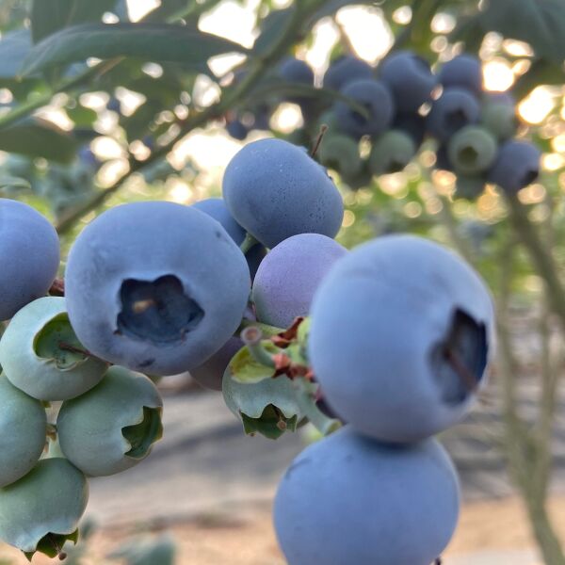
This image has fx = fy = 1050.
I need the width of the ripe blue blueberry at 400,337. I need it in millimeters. Maybe 16 mm.
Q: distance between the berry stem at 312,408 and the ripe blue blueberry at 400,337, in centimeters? They're about 1.5 cm apart.
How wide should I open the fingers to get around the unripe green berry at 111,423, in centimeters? The unripe green berry at 111,423: about 1.3 cm.
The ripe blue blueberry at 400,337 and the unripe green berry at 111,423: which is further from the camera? I think the unripe green berry.
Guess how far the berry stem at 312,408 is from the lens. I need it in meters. 0.101 m from the camera.
